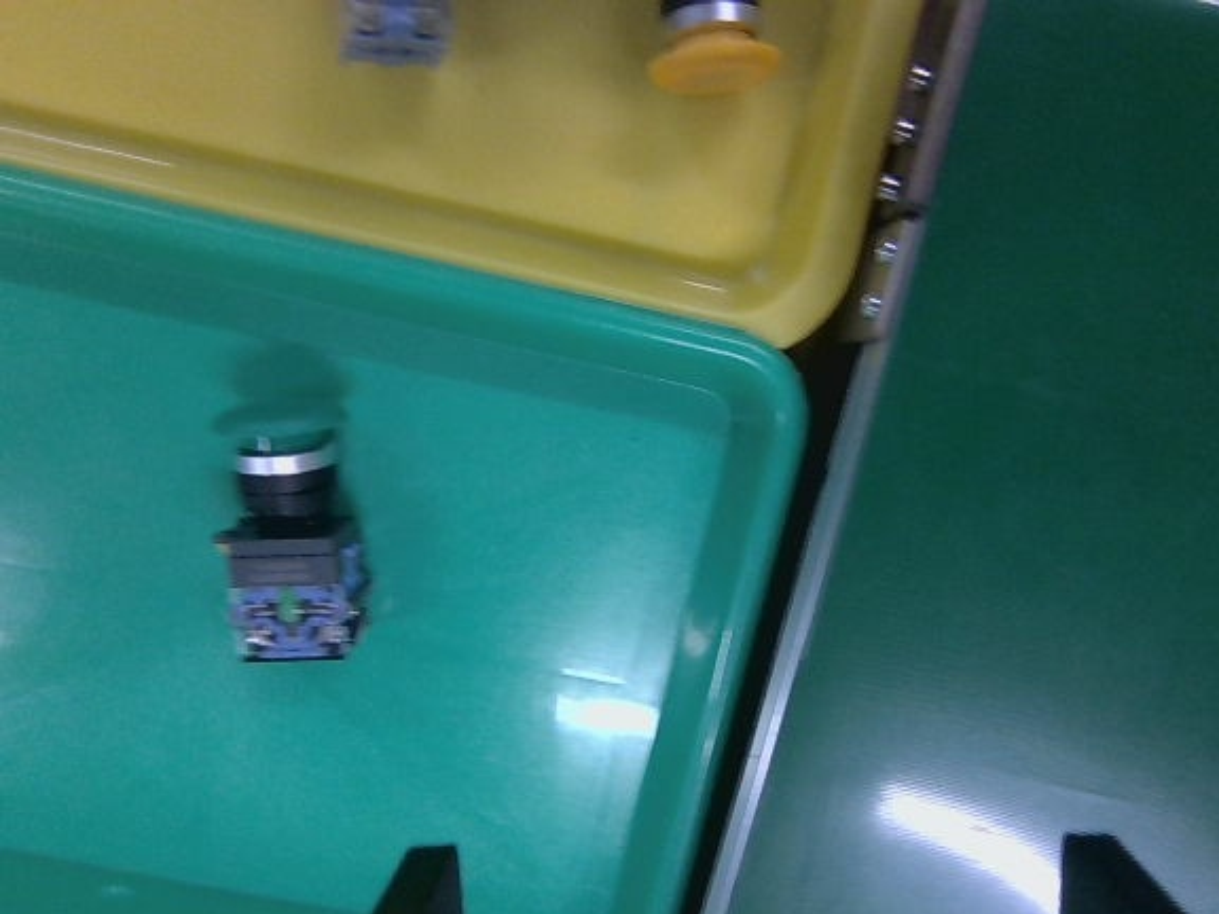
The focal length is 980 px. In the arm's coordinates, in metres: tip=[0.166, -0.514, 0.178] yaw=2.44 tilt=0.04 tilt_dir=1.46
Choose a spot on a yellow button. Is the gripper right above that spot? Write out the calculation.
Yellow button: pixel (716, 62)
Spot straight below the gripper: (709, 625)
Offset right in the picture ~ 0.004 m
Offset up in the picture ~ 0.171 m
Picture right, in the arm's axes = (cos(yaw), sin(yaw)) = (cos(2.44), sin(2.44)) = (-0.764, 0.645)
Picture up, in the arm's axes = (-sin(yaw), cos(yaw)) = (-0.645, -0.764)
Move = offset right * picture right + offset up * picture up = 0.004 * (-0.764, 0.645) + 0.171 * (-0.645, -0.764) = (-0.113, -0.128) m
Goal = tip + move = (0.166, -0.514) + (-0.113, -0.128) = (0.053, -0.642) m
Distance to move = sqrt((-0.113)**2 + (-0.128)**2) = 0.171 m
Lined up (within 0.02 m)? 0.171 >= 0.02, so no
